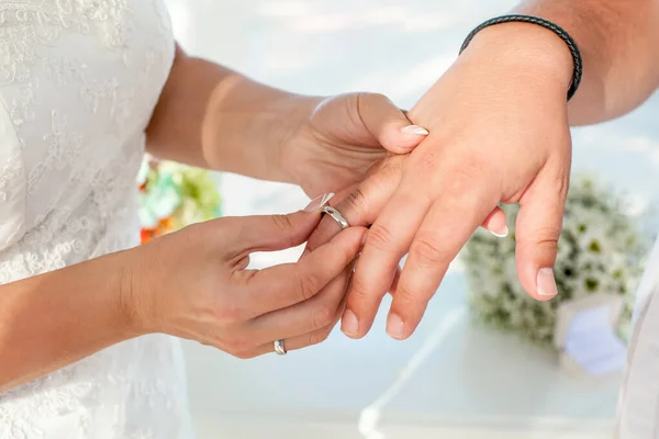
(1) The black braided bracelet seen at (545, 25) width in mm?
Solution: 58 millimetres.
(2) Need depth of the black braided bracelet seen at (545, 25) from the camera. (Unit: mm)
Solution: 629 millimetres.
